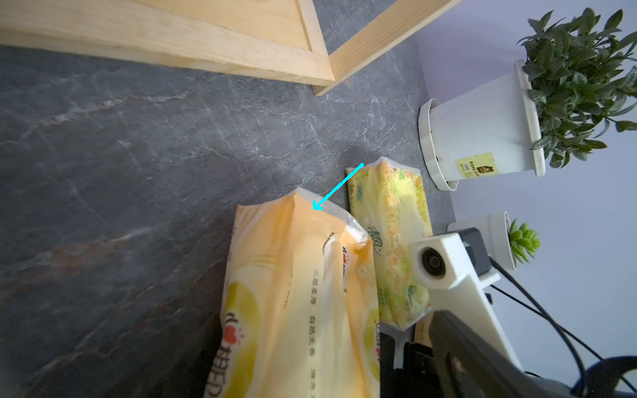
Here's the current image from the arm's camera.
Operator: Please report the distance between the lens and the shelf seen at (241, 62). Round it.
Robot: I'd say 12 cm.
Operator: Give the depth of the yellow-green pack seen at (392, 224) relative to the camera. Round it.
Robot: Roughly 18 cm.
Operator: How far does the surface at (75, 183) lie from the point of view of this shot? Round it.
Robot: About 9 cm.
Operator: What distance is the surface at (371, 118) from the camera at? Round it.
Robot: 27 cm from the camera.
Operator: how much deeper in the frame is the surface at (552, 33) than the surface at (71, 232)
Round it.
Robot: Depth difference is 20 cm.
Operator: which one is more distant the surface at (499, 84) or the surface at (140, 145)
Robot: The surface at (499, 84) is more distant.
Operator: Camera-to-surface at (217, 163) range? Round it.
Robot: About 13 cm from the camera.
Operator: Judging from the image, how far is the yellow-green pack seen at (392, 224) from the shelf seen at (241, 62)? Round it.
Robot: Best guess: 15 cm.
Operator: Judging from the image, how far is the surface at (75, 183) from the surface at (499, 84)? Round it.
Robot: Around 44 cm.
